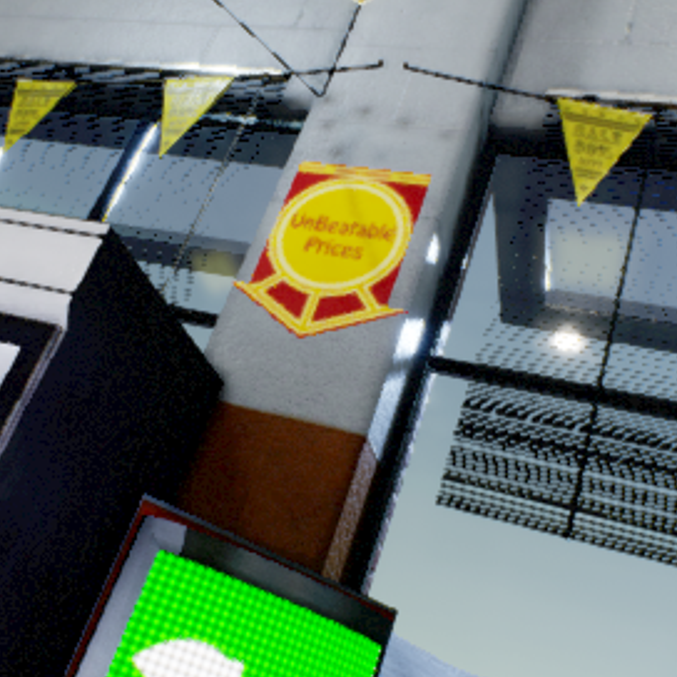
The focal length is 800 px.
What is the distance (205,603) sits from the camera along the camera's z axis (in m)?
1.85

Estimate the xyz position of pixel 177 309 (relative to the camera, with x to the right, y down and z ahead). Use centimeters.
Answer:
(-71, -12, 350)

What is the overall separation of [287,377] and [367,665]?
107 centimetres

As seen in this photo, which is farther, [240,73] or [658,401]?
[240,73]

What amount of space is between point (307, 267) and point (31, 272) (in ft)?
3.94

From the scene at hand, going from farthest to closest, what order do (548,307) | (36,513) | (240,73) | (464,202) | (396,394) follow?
(548,307), (240,73), (464,202), (396,394), (36,513)

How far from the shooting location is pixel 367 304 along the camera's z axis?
9.52 ft

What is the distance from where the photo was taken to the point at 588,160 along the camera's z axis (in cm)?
301

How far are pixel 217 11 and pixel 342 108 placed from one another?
138 cm

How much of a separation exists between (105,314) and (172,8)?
9.59 feet

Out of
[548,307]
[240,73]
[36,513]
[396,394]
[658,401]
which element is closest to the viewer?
[36,513]

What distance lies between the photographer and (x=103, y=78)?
160 inches

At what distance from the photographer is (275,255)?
10.2 feet

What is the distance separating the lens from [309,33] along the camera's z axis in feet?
13.5

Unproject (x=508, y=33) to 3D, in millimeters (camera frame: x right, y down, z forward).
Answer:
(749, -1345, 3607)

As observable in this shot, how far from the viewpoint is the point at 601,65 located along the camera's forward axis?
3584 mm

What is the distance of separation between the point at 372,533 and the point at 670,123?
1873 mm

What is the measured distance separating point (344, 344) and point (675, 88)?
72.9 inches

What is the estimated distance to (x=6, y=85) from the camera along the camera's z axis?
14.6 feet

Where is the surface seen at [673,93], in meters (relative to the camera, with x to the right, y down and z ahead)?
(1.39, -1.02, 3.42)

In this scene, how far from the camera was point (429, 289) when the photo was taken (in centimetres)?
309

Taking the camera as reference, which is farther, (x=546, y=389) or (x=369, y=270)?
(x=369, y=270)

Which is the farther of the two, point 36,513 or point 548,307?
point 548,307
